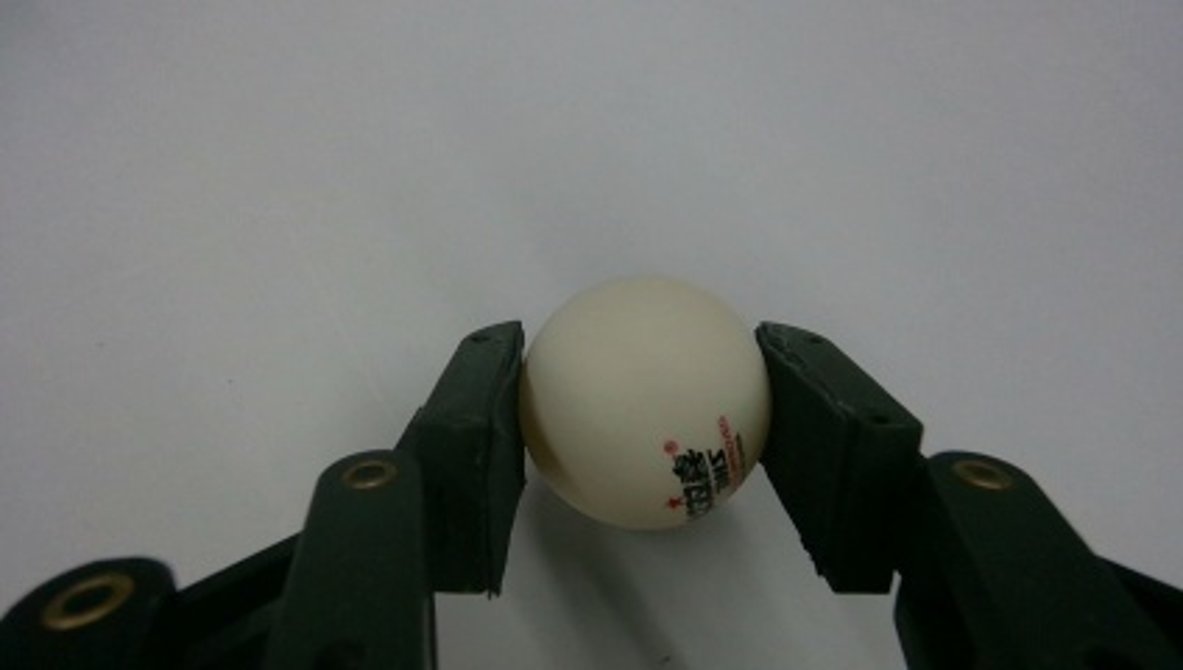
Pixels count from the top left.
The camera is 11.8 cm above the tabletop.
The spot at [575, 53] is 0.0 cm above the tabletop.
